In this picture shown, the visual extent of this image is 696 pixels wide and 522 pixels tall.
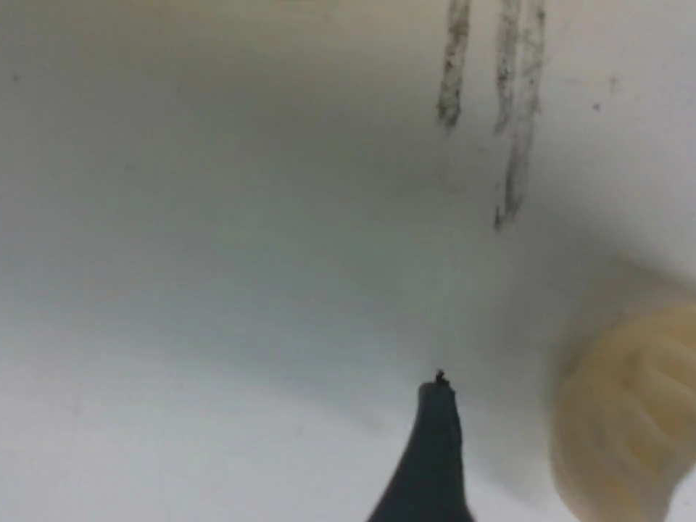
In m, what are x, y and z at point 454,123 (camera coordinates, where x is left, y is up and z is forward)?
(-0.021, 0.027, 0.129)

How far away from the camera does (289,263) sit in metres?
0.14

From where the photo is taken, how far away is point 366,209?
134mm

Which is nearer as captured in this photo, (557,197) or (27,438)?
(557,197)

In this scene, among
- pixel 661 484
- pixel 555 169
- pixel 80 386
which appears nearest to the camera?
pixel 661 484

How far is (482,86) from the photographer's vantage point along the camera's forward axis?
0.418 ft

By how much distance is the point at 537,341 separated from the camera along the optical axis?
13.1 centimetres

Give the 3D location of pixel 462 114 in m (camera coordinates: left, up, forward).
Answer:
(-0.022, 0.029, 0.129)

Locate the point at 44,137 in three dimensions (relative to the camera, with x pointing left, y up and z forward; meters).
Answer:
(0.065, 0.027, 0.144)

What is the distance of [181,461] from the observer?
149mm

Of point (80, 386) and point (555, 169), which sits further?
point (80, 386)

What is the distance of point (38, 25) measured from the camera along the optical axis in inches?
5.56

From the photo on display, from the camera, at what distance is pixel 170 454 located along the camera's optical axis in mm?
149

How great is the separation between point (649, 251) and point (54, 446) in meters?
0.14

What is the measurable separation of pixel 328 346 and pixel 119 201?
0.178ft

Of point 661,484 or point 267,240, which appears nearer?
point 661,484

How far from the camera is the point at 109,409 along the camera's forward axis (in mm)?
150

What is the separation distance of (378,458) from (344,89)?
0.08 metres

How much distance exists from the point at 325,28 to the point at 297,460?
9.1 centimetres

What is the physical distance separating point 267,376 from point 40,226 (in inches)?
2.35

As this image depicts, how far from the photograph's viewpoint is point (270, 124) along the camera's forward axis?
0.444 ft

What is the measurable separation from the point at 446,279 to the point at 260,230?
0.131ft

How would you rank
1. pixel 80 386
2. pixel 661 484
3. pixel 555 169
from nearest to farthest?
1. pixel 661 484
2. pixel 555 169
3. pixel 80 386
